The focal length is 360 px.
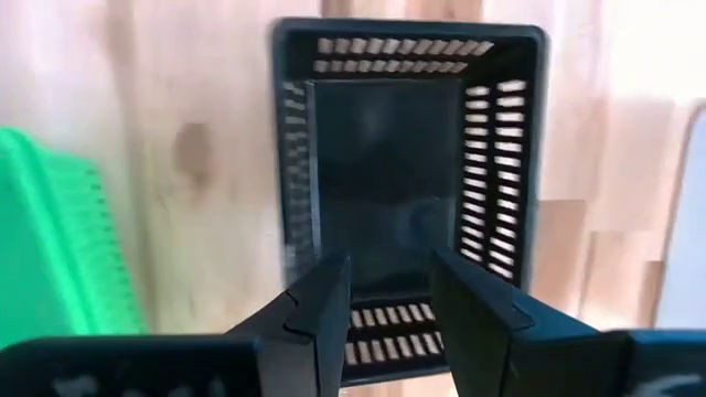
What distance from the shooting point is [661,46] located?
8.58 inches

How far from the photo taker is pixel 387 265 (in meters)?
0.21

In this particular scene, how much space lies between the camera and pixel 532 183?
0.16 m

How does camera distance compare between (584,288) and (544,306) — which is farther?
(584,288)

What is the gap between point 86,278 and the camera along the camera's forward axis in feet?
0.46

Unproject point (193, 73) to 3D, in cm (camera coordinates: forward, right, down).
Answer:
(17.7, -8.2, -6.3)

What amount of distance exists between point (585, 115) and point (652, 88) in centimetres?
4.9

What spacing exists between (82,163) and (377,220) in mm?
147

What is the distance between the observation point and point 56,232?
12.8 centimetres

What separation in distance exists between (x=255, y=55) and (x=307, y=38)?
53 millimetres

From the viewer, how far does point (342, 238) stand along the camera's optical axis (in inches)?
8.05

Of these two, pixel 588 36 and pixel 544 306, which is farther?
pixel 588 36

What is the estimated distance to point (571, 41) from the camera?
207 millimetres

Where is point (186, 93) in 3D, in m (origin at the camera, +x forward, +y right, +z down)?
(0.179, -0.086, -0.053)

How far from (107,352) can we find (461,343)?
2.71 inches

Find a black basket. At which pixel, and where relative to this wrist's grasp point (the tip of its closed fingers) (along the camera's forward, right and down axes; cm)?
[403, 189], offset (9.6, 1.4, -2.5)

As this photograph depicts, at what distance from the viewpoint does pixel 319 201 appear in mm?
198

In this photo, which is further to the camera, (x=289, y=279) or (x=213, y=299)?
(x=213, y=299)
